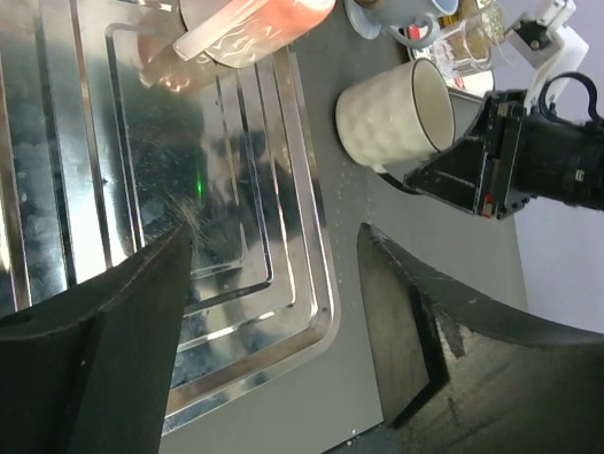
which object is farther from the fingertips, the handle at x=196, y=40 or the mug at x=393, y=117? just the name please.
the mug
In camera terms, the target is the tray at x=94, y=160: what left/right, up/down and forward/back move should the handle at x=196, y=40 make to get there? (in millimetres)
60 millimeters to the left, then 80 millimeters down, then 21 millimeters back
